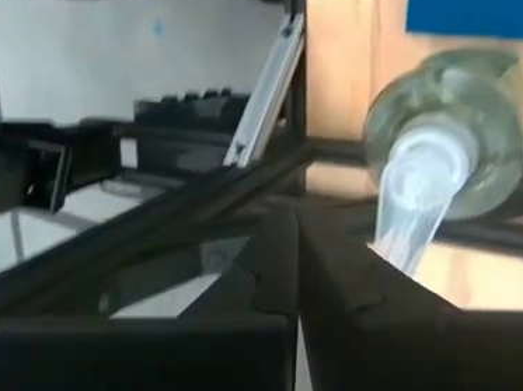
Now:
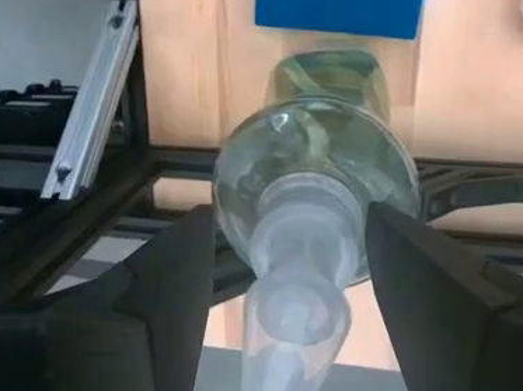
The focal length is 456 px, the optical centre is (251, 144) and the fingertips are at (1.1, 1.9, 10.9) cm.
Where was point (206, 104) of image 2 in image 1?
[357, 100]
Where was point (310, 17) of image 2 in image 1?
[458, 23]
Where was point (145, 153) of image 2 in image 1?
[301, 141]
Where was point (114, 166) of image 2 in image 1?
[275, 151]
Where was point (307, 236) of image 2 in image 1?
[430, 148]
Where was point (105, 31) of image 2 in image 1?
[277, 40]
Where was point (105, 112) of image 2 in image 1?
[275, 102]
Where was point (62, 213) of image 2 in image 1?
[236, 177]
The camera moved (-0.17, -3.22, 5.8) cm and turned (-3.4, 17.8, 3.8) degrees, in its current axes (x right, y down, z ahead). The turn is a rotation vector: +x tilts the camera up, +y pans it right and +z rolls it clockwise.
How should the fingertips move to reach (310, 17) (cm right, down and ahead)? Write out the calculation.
Same point in image 1: (458, 23)
Lens distortion: small
Without the rotation = (458, 23) rotated by (3.4, -17.8, -3.8) degrees = (298, -4)
Shift in y = -4 - 17 = -21 px
Pixels from centre = -4 - 144 = -148 px
Depth = (focal length * move down - pixels from centre * move ahead) / shift = (456 * (-3.22) - (-148) * 5.8) / (-21) = (-1468.32 - (-858.4)) / (-21) = -609.92 / (-21) = 29.0 cm
Right of the camera = (x - centre x) * depth / focal length = (310 - 251) * 29.0 / 456 = 3.8 cm
Down from the camera = (y - centre y) * depth / focal length = (17 - 144) * 29.0 / 456 = -8.1 cm
Offset = (right, down, depth) - fingertips = (3.8, -8.1, 29.0) - (1.1, 1.9, 10.9) = (2.7, -10.0, 18.1) cm
Would the fingertips close on that exact spot? no
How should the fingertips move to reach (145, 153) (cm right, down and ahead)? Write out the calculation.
Same point in image 1: (301, 141)
Lens distortion: small
Without the rotation = (301, 141) rotated by (3.4, -17.8, -3.8) degrees = (157, 115)
Shift in y = 115 - 153 = -38 px
Pixels from centre = 115 - 144 = -29 px
Depth = (focal length * move down - pixels from centre * move ahead) / shift = (456 * (-3.22) - (-29) * 5.8) / (-38) = (-1468.32 - (-168.2)) / (-38) = -1300.12 / (-38) = 34.2 cm
Right of the camera = (x - centre x) * depth / focal length = (145 - 251) * 34.2 / 456 = -8.0 cm
Down from the camera = (y - centre y) * depth / focal length = (153 - 144) * 34.2 / 456 = 0.7 cm
Offset = (right, down, depth) - fingertips = (-8.0, 0.7, 34.2) - (1.1, 1.9, 10.9) = (-9.1, -1.2, 23.3) cm
Would the fingertips close on that exact spot? no
